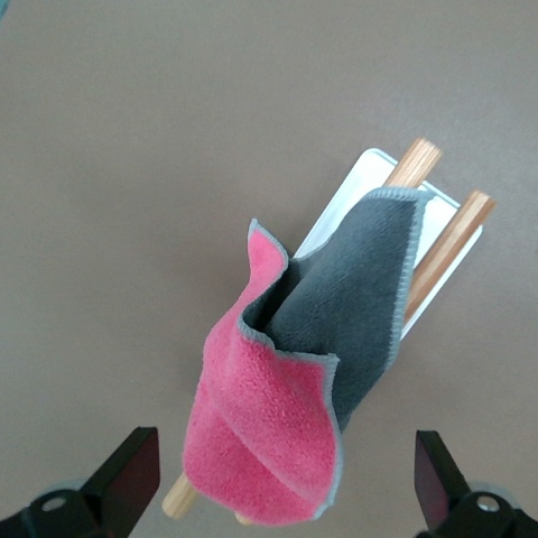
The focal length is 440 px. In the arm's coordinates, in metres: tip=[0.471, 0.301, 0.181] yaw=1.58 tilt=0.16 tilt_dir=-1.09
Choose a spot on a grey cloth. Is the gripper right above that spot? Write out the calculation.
Grey cloth: pixel (336, 303)
Spot straight below the gripper: (306, 392)
Offset right in the image: about 0.014 m
Offset up in the image: about 0.040 m
Image right, in the arm's axes = (cos(yaw), sin(yaw)) = (cos(1.58), sin(1.58)) = (-0.009, 1.000)
Image up, in the arm's axes = (-sin(yaw), cos(yaw)) = (-1.000, -0.009)
Move = offset right * image right + offset up * image up = 0.014 * (-0.009, 1.000) + 0.040 * (-1.000, -0.009) = (-0.040, 0.014) m
Target = tip + move = (0.471, 0.301) + (-0.040, 0.014) = (0.431, 0.315) m
Length of the move = sqrt((-0.040)^2 + 0.014^2) = 0.042 m
Lined up (within 0.02 m)? 0.042 >= 0.02, so no
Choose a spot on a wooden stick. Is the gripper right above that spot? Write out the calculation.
Wooden stick: pixel (471, 215)
Spot straight below the gripper: (306, 392)
Offset right in the image: about 0.081 m
Offset up in the image: about 0.080 m
Image right, in the arm's axes = (cos(yaw), sin(yaw)) = (cos(1.58), sin(1.58)) = (-0.009, 1.000)
Image up, in the arm's axes = (-sin(yaw), cos(yaw)) = (-1.000, -0.009)
Move = offset right * image right + offset up * image up = 0.081 * (-0.009, 1.000) + 0.080 * (-1.000, -0.009) = (-0.081, 0.080) m
Target = tip + move = (0.471, 0.301) + (-0.081, 0.080) = (0.390, 0.381) m
Length of the move = sqrt((-0.081)^2 + 0.080^2) = 0.114 m
Lined up (within 0.02 m)? 0.114 >= 0.02, so no
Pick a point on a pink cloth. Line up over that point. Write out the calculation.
Pink cloth: pixel (261, 451)
Spot straight below the gripper: (306, 392)
Offset right in the image: about -0.021 m
Offset up in the image: about -0.028 m
Image right, in the arm's axes = (cos(yaw), sin(yaw)) = (cos(1.58), sin(1.58)) = (-0.009, 1.000)
Image up, in the arm's axes = (-sin(yaw), cos(yaw)) = (-1.000, -0.009)
Move = offset right * image right + offset up * image up = -0.021 * (-0.009, 1.000) + (-0.028) * (-1.000, -0.009) = (0.028, -0.021) m
Target = tip + move = (0.471, 0.301) + (0.028, -0.021) = (0.499, 0.280) m
Length of the move = sqrt(0.028^2 + (-0.021)^2) = 0.035 m
Lined up to begin with (within 0.02 m)? 0.035 >= 0.02, so no
